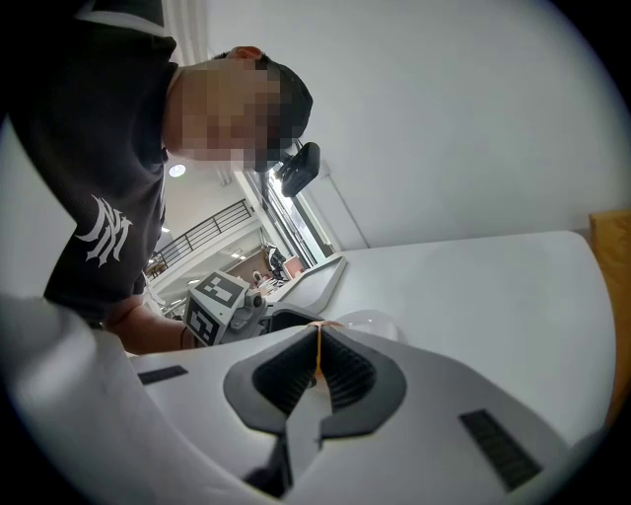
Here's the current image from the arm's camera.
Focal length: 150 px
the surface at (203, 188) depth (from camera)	4387 mm
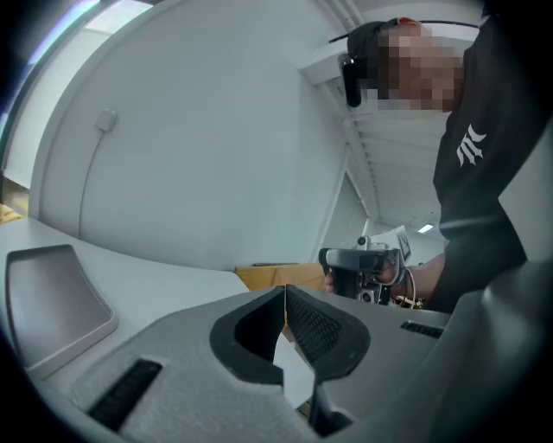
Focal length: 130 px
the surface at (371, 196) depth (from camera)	2728 mm
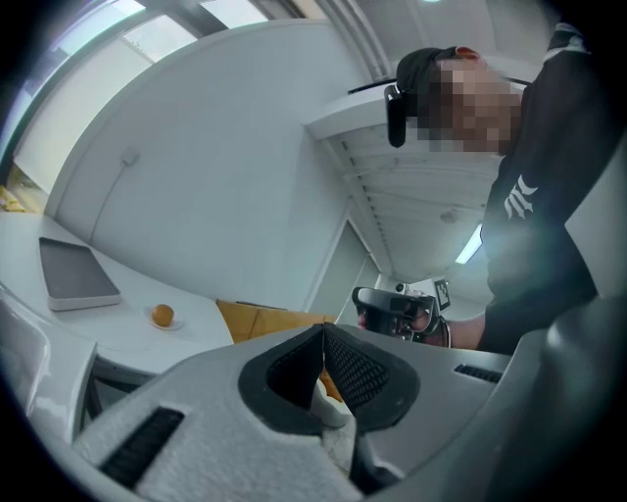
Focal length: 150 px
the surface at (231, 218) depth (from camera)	937 mm
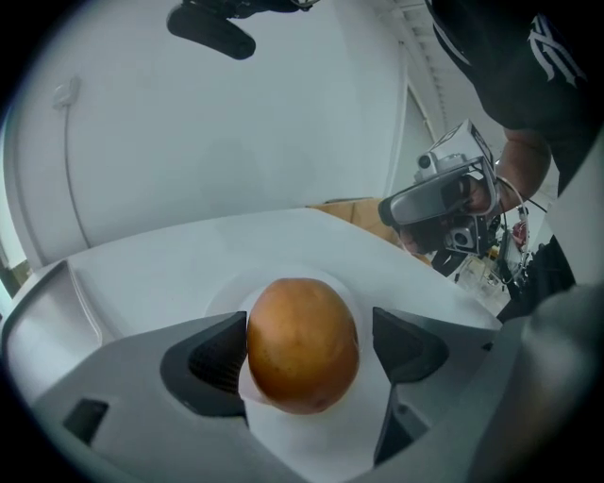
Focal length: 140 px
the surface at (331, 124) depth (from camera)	591 mm
